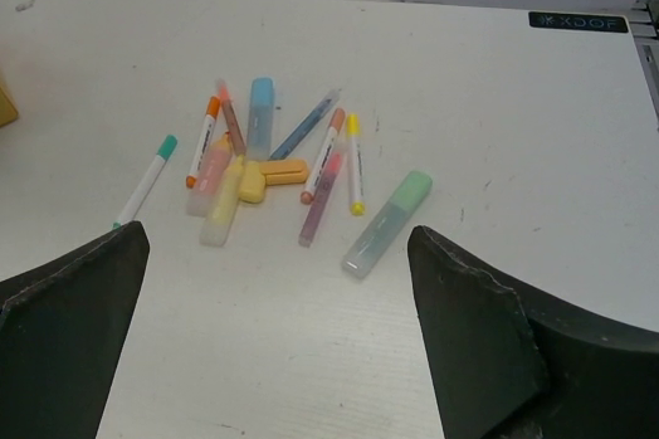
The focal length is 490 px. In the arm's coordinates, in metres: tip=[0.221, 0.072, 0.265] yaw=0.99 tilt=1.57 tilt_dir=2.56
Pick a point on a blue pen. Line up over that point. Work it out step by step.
Blue pen: at (331, 98)
Spot straight below the gripper: (326, 433)
Gap right in the picture ≈ 0.018 m
Gap up in the picture ≈ 0.335 m
Picture right, in the arm's axes = (cos(yaw), sin(yaw)) = (cos(0.99), sin(0.99)) = (0.549, 0.836)
Picture up, in the arm's axes = (-sin(yaw), cos(yaw)) = (-0.836, 0.549)
Move = gap right * picture right + gap up * picture up = 0.018 * (0.549, 0.836) + 0.335 * (-0.836, 0.549) = (-0.270, 0.199) m
Target = tip + move = (0.221, 0.072) + (-0.270, 0.199) = (-0.049, 0.271) m
Length of the move = sqrt((-0.270)^2 + 0.199^2) = 0.335 m
Lined up before the move (within 0.02 m)? 0.335 >= 0.02, so no
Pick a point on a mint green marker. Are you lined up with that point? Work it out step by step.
Mint green marker: at (410, 194)
Spot straight below the gripper: (326, 433)
Gap right in the picture ≈ 0.084 m
Gap up in the picture ≈ 0.193 m
Picture right, in the arm's axes = (cos(yaw), sin(yaw)) = (cos(0.99), sin(0.99)) = (0.549, 0.836)
Picture up, in the arm's axes = (-sin(yaw), cos(yaw)) = (-0.836, 0.549)
Move = gap right * picture right + gap up * picture up = 0.084 * (0.549, 0.836) + 0.193 * (-0.836, 0.549) = (-0.115, 0.176) m
Target = tip + move = (0.221, 0.072) + (-0.115, 0.176) = (0.106, 0.248) m
Length of the move = sqrt((-0.115)^2 + 0.176^2) = 0.210 m
Lined up (within 0.02 m)? 0.210 >= 0.02, so no
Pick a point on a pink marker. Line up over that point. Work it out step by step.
Pink marker: at (335, 165)
Spot straight below the gripper: (326, 433)
Gap right in the picture ≈ 0.017 m
Gap up in the picture ≈ 0.240 m
Picture right, in the arm's axes = (cos(yaw), sin(yaw)) = (cos(0.99), sin(0.99)) = (0.549, 0.836)
Picture up, in the arm's axes = (-sin(yaw), cos(yaw)) = (-0.836, 0.549)
Move = gap right * picture right + gap up * picture up = 0.017 * (0.549, 0.836) + 0.240 * (-0.836, 0.549) = (-0.191, 0.146) m
Target = tip + move = (0.221, 0.072) + (-0.191, 0.146) = (0.030, 0.218) m
Length of the move = sqrt((-0.191)^2 + 0.146^2) = 0.240 m
Lined up before the move (within 0.02 m)? 0.240 >= 0.02, so no
